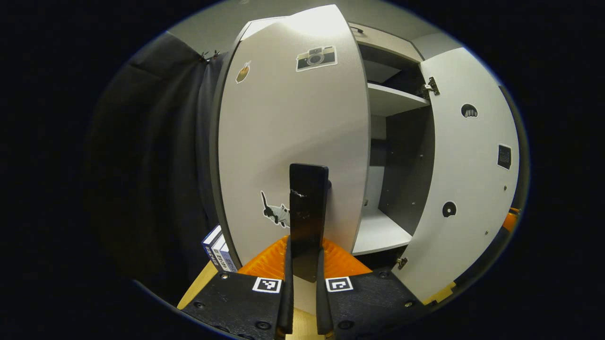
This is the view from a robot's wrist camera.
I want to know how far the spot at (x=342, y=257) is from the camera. ~9 centimetres.
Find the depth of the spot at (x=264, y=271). ~7 centimetres.
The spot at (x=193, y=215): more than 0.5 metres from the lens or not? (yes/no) No.
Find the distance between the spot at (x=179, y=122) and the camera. ~19 centimetres.
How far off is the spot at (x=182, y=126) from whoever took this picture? ~19 centimetres.
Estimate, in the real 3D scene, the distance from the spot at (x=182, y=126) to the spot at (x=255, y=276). ~28 centimetres.
